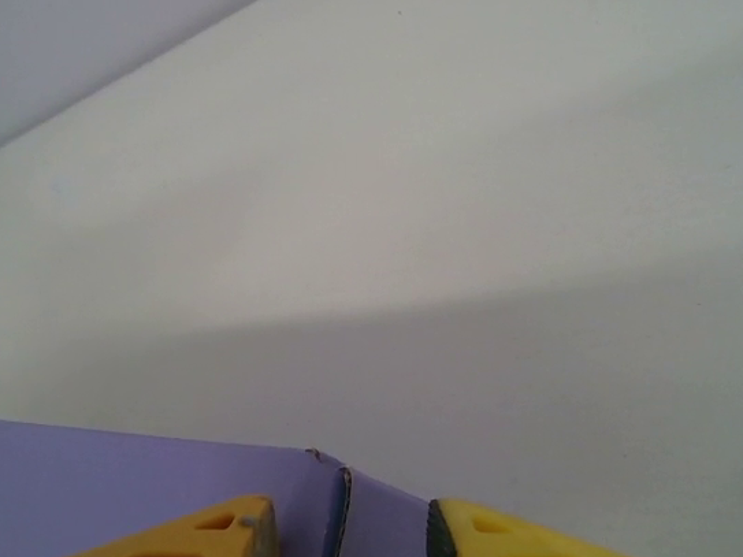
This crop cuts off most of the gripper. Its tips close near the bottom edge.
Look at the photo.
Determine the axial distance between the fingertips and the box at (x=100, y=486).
3.5 centimeters or so.
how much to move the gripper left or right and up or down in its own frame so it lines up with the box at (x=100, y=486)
Move 6.4 centimeters left and 2.3 centimeters down.
